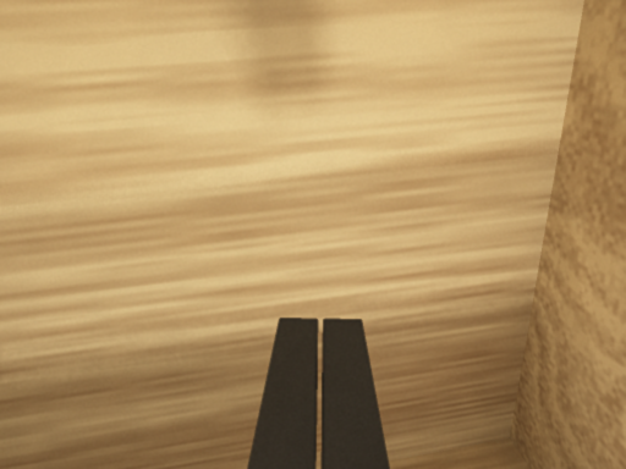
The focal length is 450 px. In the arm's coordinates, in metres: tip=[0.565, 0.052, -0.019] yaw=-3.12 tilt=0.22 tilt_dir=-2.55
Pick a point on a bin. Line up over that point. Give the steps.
Bin: at (319, 210)
Spot straight below the gripper: (293, 254)
Error right in the image ≈ 0.009 m
Error up in the image ≈ 0.016 m
Image right, in the arm's axes = (cos(yaw), sin(yaw)) = (cos(-3.12), sin(-3.12)) = (-1.000, -0.022)
Image up, in the arm's axes = (-sin(yaw), cos(yaw)) = (0.022, -1.000)
Move = error right × image right + error up × image up = 0.009 × (-1.000, -0.022) + 0.016 × (0.022, -1.000) = (-0.009, -0.016) m
New position = tip + move = (0.565, 0.052) + (-0.009, -0.016) = (0.556, 0.036) m
Length of the move = √((-0.009)² + (-0.016)²) = 0.018 m
Lined up to begin with (within 0.02 m)? 0.018 < 0.02, so yes
